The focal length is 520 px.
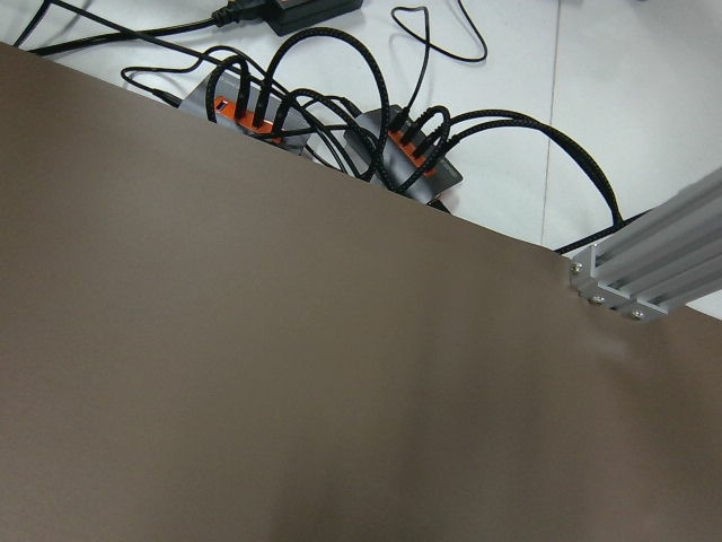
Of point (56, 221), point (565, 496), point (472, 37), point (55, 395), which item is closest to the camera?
point (55, 395)

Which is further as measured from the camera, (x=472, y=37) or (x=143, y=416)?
(x=472, y=37)

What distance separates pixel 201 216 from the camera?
316 millimetres

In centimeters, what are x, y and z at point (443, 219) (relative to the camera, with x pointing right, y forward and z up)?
(5.8, 37.0, 3.8)

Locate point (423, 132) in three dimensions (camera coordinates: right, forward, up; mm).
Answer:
(57, 478, 129)

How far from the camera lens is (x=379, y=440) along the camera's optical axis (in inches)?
11.56

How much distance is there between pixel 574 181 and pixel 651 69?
10.04 inches

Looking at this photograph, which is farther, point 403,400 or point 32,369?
point 403,400

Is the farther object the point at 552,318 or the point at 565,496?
the point at 552,318

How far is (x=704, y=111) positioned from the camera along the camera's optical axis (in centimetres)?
66.9

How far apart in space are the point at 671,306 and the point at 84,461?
0.371 meters

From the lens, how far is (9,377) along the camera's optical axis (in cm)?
25.1

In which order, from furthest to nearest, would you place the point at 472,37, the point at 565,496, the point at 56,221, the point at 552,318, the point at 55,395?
the point at 472,37 → the point at 552,318 → the point at 565,496 → the point at 56,221 → the point at 55,395

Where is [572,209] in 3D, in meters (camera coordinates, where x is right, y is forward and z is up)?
(0.211, 0.524, 0.065)

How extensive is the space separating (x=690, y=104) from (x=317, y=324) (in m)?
0.619

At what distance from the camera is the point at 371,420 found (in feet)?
0.974

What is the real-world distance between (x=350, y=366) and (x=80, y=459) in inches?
5.63

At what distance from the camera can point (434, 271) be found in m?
0.351

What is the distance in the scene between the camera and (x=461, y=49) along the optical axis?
565 mm

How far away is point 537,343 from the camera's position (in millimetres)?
353

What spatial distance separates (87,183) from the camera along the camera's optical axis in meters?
0.303

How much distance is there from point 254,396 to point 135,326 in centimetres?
7.3
